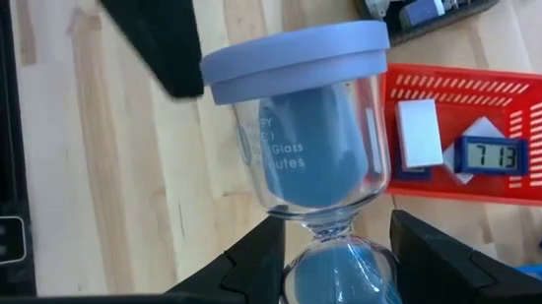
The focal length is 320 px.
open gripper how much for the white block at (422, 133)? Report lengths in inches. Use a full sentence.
Side to side, the width of the white block at (422, 133) is about 1.4 in.
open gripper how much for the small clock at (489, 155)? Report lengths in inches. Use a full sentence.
Side to side, the width of the small clock at (489, 155) is about 1.4 in.
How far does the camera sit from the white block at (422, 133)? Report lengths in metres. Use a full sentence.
Relative to the camera, the white block at (422, 133) sits at a depth of 0.292 m.
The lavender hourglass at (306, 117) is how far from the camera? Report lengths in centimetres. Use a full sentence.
In camera coordinates, the lavender hourglass at (306, 117) has a depth of 6.5 cm.
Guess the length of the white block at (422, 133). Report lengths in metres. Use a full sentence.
The length of the white block at (422, 133) is about 0.062 m.
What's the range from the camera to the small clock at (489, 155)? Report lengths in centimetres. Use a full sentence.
The estimated depth of the small clock at (489, 155) from the camera is 29.2 cm.
